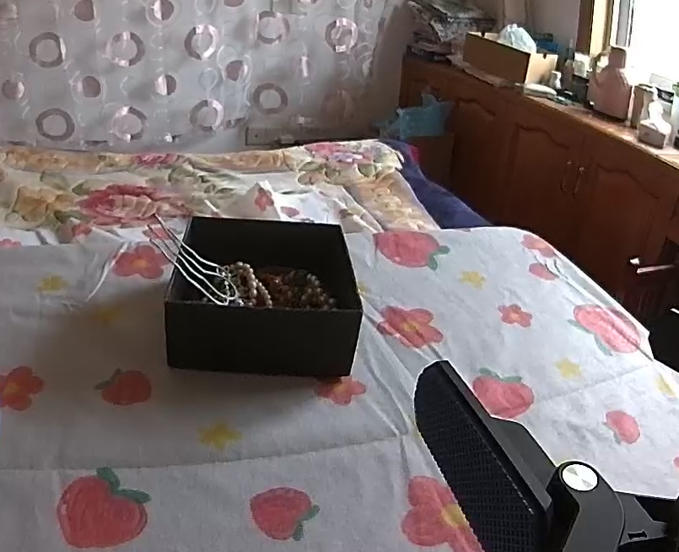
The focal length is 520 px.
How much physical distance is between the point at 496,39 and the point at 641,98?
62.7 centimetres

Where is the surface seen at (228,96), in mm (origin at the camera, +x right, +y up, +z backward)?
(-459, 766, -2090)

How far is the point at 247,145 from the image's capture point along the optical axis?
2.244 metres

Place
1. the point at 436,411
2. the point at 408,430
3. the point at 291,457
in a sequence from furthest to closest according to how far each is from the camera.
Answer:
1. the point at 408,430
2. the point at 291,457
3. the point at 436,411

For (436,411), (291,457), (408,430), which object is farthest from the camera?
(408,430)

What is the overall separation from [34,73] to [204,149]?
2.673 feet

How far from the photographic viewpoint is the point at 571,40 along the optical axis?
1870 mm

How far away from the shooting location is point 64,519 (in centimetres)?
22.4

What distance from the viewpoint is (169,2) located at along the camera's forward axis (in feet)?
5.845

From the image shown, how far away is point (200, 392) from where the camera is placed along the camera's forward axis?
1.075ft

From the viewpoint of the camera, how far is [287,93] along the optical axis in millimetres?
2173

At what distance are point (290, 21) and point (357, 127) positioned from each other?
1.950 ft

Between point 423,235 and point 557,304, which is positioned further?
point 423,235

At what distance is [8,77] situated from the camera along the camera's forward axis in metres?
1.647

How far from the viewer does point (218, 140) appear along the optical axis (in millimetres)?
2173

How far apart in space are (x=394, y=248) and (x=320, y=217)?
2.236ft

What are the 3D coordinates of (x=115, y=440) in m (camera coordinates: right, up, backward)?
(-0.128, -0.101, -0.279)

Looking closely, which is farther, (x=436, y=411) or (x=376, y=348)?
(x=376, y=348)

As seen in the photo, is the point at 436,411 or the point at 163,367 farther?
the point at 163,367

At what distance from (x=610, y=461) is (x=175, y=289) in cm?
33.1

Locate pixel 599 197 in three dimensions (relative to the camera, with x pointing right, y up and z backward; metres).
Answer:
(0.826, 0.216, -1.467)

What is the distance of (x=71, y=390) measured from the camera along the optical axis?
303 mm

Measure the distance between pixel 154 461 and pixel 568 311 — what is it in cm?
39.0
